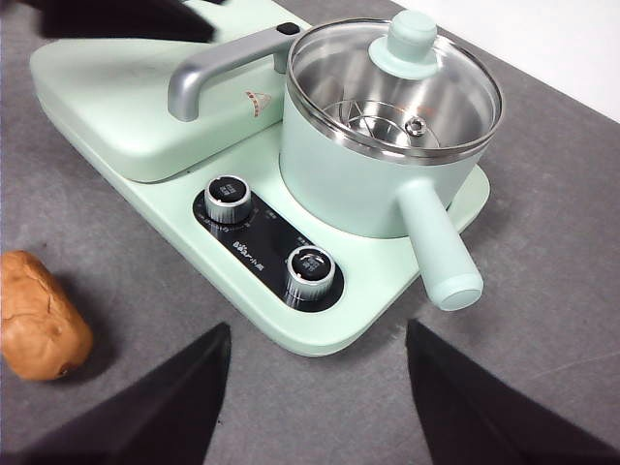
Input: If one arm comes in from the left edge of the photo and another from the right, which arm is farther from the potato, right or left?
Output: right
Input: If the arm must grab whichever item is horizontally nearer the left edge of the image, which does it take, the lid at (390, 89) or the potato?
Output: the potato
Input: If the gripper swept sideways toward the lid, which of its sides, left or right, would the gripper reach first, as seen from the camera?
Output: left
